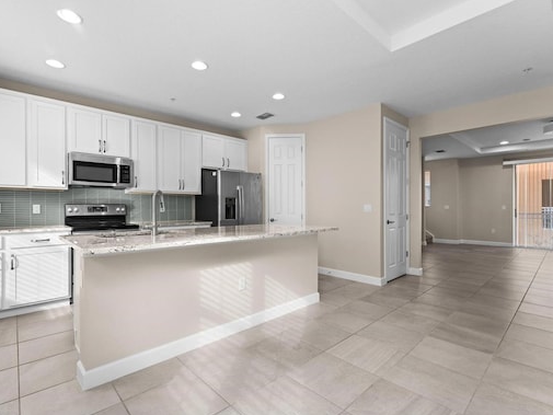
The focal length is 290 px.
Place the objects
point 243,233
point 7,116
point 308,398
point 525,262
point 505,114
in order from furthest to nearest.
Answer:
1. point 525,262
2. point 505,114
3. point 7,116
4. point 243,233
5. point 308,398

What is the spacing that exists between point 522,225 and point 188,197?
8.62 meters

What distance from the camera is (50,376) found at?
6.09 feet

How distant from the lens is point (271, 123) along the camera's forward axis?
16.5 feet

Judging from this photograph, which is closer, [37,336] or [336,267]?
[37,336]

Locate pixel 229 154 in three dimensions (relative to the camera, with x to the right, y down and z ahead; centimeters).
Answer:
(-83, -91, 505)

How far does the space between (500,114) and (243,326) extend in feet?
13.9

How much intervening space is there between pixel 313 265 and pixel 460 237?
746 cm

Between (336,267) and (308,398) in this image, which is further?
(336,267)

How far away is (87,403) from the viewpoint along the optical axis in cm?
161

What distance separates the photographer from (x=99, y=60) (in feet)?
8.83

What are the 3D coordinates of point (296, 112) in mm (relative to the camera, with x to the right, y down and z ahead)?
(279, -1429, 4440)

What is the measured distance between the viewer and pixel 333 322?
2869 mm

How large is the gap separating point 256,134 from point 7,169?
11.5 feet

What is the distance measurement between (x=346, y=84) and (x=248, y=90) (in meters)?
1.16

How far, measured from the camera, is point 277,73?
3127 millimetres

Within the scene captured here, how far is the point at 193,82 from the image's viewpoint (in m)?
3.28

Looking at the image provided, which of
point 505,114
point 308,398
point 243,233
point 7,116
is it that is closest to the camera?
point 308,398

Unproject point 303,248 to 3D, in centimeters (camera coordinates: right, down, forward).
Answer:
(29, 45, 332)

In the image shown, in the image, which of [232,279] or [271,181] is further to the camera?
[271,181]

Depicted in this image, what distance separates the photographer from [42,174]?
10.3 ft

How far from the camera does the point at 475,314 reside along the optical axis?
318 centimetres

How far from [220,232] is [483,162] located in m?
8.94
